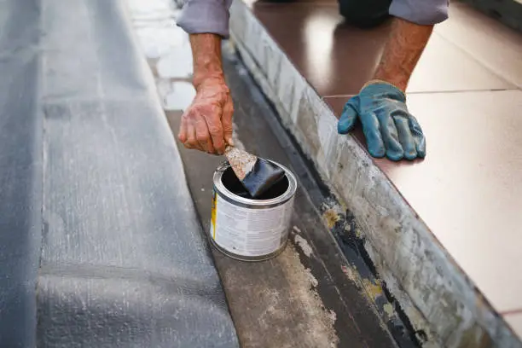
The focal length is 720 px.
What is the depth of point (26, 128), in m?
1.38
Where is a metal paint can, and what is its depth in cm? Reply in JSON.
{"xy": [251, 217], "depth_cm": 110.2}
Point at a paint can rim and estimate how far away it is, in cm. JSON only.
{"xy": [252, 201], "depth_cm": 108.7}
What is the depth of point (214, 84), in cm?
123.2
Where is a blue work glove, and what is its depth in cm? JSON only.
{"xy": [384, 122], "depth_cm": 114.9}
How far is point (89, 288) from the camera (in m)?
1.05
